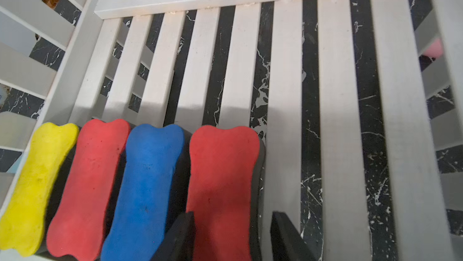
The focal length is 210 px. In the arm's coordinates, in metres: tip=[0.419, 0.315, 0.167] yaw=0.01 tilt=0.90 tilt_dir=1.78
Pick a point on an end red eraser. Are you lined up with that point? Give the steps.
End red eraser: pixel (222, 173)
Where the gripper would land if it went straight down: (235, 223)
Offset right in the picture ≈ -0.006 m
Offset up in the picture ≈ 0.020 m
Picture right, in the arm's axes = (cos(yaw), sin(yaw)) = (cos(0.01), sin(0.01)) = (1.000, 0.010)
Picture up, in the arm's axes = (-sin(yaw), cos(yaw)) = (-0.010, 1.000)
Move = offset right × picture right + offset up × picture up = -0.006 × (1.000, 0.010) + 0.020 × (-0.010, 1.000) = (-0.006, 0.020) m
Goal = tip + move = (0.419, 0.315) + (-0.006, 0.020) = (0.413, 0.335) m
Distance to move = √((-0.006)² + 0.020²) = 0.021 m
Lined up (within 0.02 m)? 0.021 ≥ 0.02, so no
